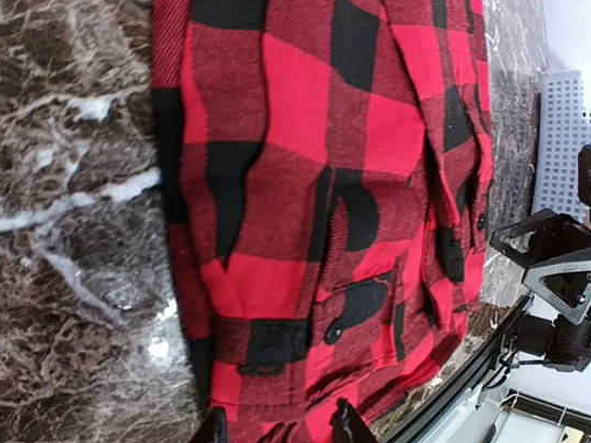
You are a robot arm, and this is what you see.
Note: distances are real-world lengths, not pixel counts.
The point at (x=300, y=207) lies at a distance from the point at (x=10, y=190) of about 9.1 centimetres.
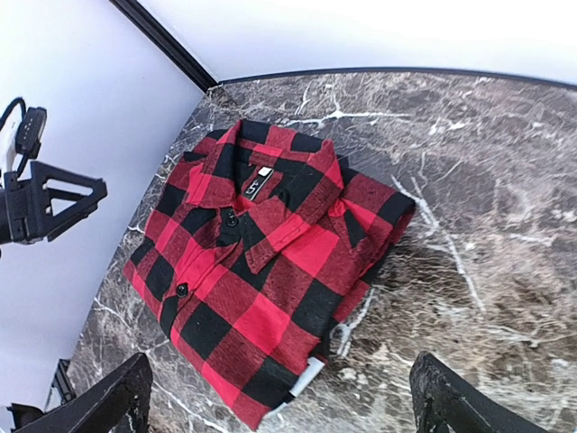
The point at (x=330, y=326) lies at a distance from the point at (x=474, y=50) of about 37.3 centimetres.
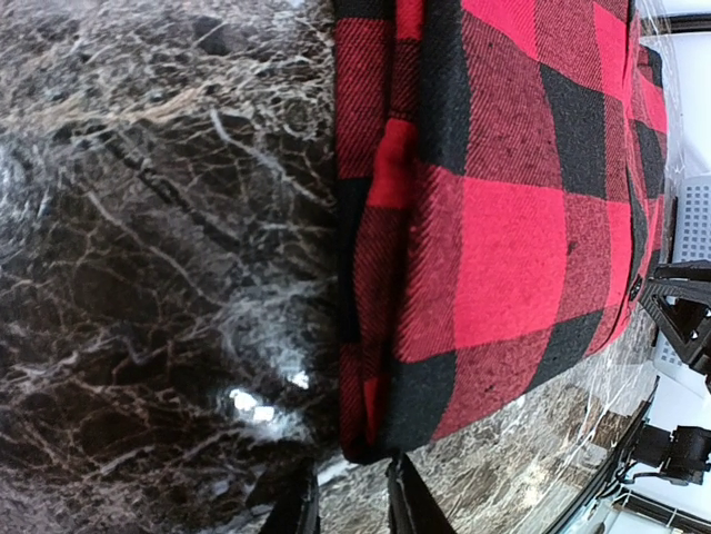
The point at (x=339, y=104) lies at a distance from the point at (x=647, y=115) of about 18.9 centimetres.
